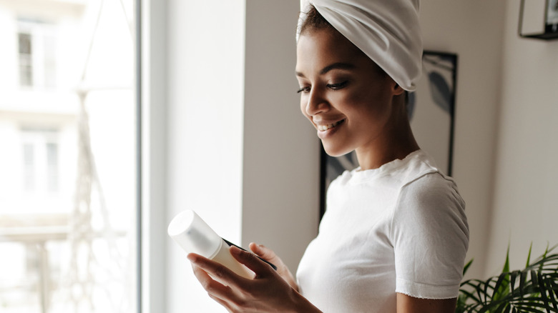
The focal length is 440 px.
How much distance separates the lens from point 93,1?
1021mm

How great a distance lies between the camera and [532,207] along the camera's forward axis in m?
1.19

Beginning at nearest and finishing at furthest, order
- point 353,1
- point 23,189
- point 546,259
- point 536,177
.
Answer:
point 353,1 < point 546,259 < point 23,189 < point 536,177

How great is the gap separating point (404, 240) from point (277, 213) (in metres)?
0.38

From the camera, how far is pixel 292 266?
3.11 ft

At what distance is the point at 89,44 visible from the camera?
1.03 metres

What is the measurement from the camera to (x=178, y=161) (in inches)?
40.6

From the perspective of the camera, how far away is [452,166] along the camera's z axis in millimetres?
1241

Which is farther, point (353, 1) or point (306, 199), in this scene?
point (306, 199)

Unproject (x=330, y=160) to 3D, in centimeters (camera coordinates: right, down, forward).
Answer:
(11, 1, 95)

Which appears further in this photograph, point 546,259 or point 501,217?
point 501,217

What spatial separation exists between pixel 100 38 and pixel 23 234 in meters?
0.48

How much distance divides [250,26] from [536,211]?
2.99ft

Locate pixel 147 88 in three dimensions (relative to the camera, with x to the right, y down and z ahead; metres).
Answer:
(-0.31, -0.16, 1.04)

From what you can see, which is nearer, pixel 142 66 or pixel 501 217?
pixel 142 66

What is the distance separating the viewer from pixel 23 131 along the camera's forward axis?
0.97 meters

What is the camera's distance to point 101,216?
1.08m

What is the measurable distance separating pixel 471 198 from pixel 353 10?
36.0 inches

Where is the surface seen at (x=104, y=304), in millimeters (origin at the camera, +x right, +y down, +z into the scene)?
(-439, 374, 1113)

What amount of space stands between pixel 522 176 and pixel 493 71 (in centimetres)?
31

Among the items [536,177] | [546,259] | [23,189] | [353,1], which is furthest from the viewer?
[536,177]

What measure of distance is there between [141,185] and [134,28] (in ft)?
1.23

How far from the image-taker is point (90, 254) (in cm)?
107
